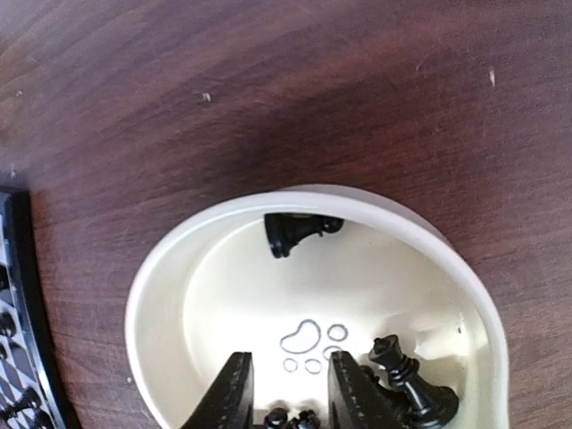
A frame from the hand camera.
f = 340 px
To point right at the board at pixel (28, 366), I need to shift 18.8 cm left and 10.2 cm down.
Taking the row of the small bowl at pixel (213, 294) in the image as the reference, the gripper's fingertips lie below it.
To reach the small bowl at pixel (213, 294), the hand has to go left.
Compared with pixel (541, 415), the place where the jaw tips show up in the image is higher.
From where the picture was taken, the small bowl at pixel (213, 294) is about 12.2 cm away.
